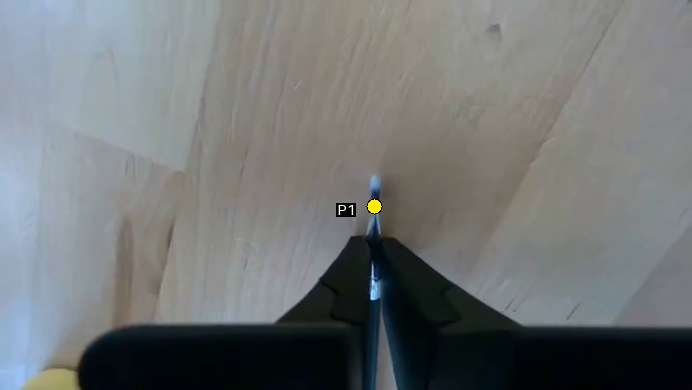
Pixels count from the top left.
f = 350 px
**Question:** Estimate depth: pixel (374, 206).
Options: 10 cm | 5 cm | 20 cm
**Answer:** 10 cm

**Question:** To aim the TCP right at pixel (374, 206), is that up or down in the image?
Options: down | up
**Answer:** up

